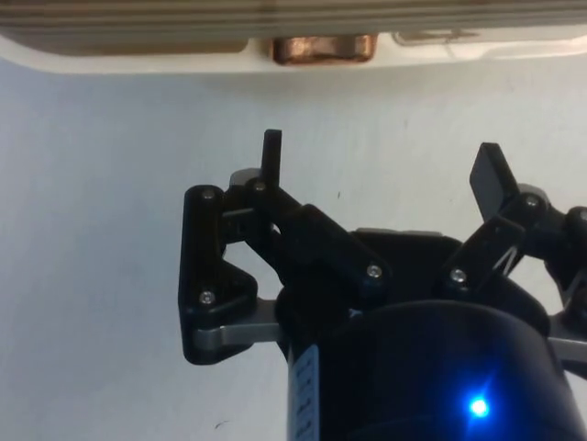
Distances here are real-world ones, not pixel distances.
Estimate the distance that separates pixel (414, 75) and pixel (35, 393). Around 42.1 centimeters
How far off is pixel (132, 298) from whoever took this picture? Around 46.3 centimeters
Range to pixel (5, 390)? Around 50.3 centimeters
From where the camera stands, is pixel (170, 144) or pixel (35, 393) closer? Pixel (170, 144)
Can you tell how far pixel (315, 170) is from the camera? Around 41.7 centimeters
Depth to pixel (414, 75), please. Around 38.9 centimeters
